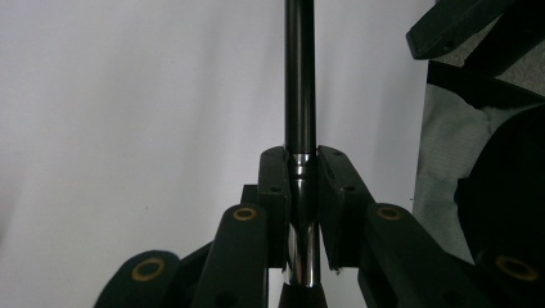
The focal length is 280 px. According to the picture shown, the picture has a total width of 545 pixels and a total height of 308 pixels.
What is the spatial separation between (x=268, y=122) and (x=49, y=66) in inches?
6.81

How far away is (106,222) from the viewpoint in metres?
0.188

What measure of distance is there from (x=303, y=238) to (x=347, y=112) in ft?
0.472

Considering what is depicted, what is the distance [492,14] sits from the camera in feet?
0.318

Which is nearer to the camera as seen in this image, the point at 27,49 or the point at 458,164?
the point at 27,49

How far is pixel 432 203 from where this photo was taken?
34.3 cm

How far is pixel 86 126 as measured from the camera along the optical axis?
0.202m

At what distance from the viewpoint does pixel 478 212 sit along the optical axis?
1.040 ft

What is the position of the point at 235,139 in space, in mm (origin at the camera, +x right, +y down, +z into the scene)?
(-27, -11, 203)

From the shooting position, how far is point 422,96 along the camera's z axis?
21.6 centimetres

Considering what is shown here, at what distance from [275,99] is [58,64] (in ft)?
0.554

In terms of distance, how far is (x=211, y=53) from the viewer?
0.218 m

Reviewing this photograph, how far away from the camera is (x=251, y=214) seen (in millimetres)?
70

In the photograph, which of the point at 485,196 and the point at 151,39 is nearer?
the point at 151,39

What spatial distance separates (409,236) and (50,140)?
23.6cm

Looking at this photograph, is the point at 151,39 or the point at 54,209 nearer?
the point at 54,209

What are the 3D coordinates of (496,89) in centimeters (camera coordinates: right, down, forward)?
(32.0, -9.3, 39.5)

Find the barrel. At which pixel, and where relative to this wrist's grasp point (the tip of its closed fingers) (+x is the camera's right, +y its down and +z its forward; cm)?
(301, 96), offset (-0.1, -2.5, -2.6)
